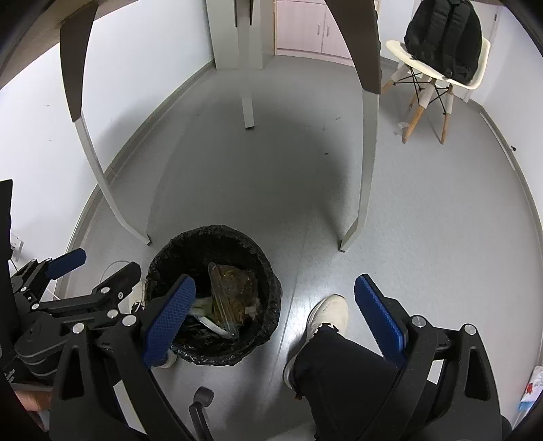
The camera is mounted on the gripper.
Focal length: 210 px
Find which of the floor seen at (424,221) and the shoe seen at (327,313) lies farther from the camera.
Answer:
The floor
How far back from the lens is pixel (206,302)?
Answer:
About 48.1 cm
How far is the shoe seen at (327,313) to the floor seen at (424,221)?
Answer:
About 54.4 cm
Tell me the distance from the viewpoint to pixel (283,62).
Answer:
About 130.9 cm
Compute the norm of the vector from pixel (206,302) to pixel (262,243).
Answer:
About 24.7 cm
